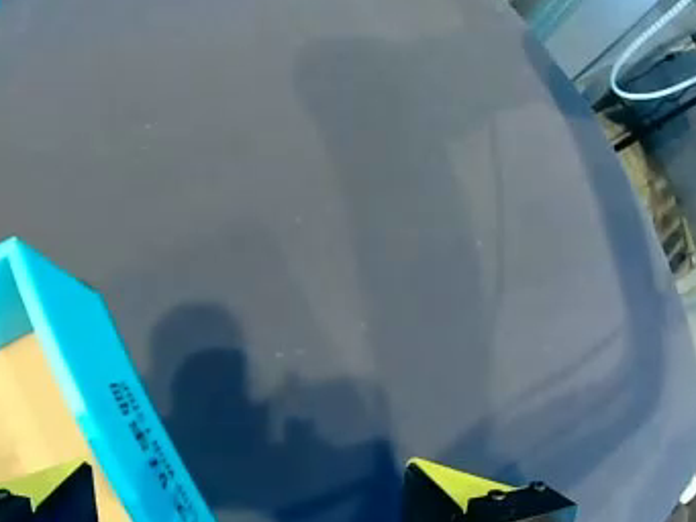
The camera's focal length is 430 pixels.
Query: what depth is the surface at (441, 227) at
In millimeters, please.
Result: 389 mm
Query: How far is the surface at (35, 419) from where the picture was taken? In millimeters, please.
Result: 244 mm
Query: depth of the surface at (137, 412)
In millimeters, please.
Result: 229 mm
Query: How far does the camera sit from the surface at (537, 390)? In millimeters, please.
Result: 381 mm
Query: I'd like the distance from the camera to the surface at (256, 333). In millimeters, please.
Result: 317 mm
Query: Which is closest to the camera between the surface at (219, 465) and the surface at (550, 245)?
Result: The surface at (219, 465)
